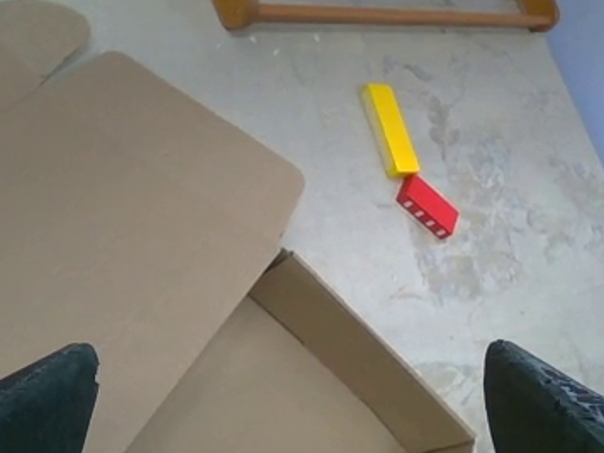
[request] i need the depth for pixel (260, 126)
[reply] roughly 51.5 cm
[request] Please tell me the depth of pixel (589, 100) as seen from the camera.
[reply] roughly 86.2 cm
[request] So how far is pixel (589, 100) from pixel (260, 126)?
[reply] roughly 54.6 cm
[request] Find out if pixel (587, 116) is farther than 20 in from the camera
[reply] yes
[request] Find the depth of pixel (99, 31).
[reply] roughly 46.4 cm
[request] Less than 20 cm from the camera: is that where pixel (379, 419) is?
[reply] no
